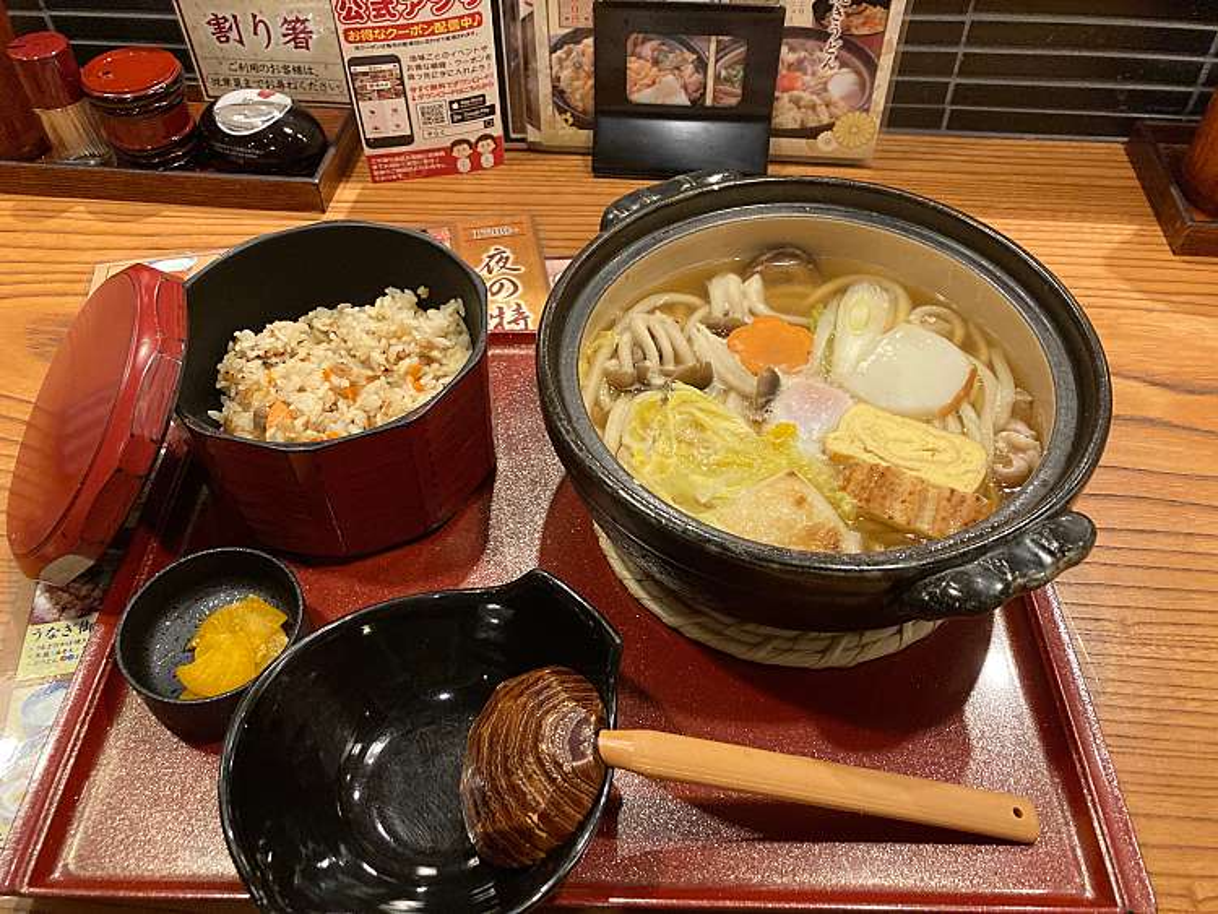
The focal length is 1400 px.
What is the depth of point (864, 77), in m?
0.726
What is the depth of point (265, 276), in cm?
59.5
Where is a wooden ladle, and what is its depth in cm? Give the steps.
Position in the image: (574, 755)
Edges: (466, 755), (1032, 804)
Apparent size = √((1032 − 466)² + (804 − 755)²) = 568 px
Physical size ≈ 19.4 cm
Depth = focal length × physical size / apparent size = 1400 × 19.4 / 568 = 47.8 cm
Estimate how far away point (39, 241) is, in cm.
74.1
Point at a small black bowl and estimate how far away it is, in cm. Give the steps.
Position in the image: (181, 622)
Edges: (143, 700), (255, 551)
Apparent size = √((255 − 143)² + (700 − 551)²) = 186 px
Physical size ≈ 7.2 cm
Depth = focal length × physical size / apparent size = 1400 × 7.2 / 186 = 54.2 cm
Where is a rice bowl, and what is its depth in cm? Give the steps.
Position in the image: (338, 369)
Edges: (208, 414), (468, 330)
Apparent size = √((468 − 208)² + (414 − 330)²) = 273 px
Physical size ≈ 11.4 cm
Depth = focal length × physical size / apparent size = 1400 × 11.4 / 273 = 58.5 cm
